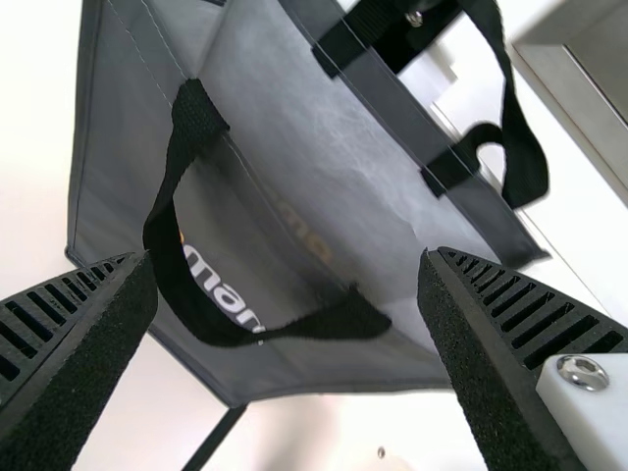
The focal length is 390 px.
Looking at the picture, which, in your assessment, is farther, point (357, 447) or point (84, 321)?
point (357, 447)

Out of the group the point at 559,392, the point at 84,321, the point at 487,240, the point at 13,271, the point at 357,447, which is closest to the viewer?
the point at 559,392

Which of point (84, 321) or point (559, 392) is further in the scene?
point (84, 321)

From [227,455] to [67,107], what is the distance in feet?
1.695

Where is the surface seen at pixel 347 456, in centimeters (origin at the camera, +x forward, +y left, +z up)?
(56.7, -4.9, -32.9)

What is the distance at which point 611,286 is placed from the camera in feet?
1.223

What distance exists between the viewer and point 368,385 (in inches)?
11.56

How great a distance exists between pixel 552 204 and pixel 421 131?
20.5cm

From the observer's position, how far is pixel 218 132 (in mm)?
168

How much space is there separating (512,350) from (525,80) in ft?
1.175

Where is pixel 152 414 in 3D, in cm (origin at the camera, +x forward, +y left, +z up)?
(45.4, 19.3, -21.4)

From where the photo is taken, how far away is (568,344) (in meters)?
0.073

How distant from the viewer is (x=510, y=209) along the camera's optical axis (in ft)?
0.889

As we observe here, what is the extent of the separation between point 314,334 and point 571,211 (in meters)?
0.325

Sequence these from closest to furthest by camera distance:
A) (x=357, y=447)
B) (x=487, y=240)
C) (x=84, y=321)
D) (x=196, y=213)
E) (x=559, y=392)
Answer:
(x=559, y=392) < (x=84, y=321) < (x=196, y=213) < (x=487, y=240) < (x=357, y=447)

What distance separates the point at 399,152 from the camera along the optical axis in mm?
288

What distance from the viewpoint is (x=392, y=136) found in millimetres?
284

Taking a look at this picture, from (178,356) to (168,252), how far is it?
30.0cm

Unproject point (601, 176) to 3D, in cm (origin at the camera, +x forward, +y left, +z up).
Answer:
(36.1, -27.2, 5.6)

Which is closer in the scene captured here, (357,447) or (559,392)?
(559,392)

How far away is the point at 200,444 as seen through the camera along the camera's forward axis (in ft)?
1.538

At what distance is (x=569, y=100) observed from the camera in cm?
34.5

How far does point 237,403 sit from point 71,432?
467 mm
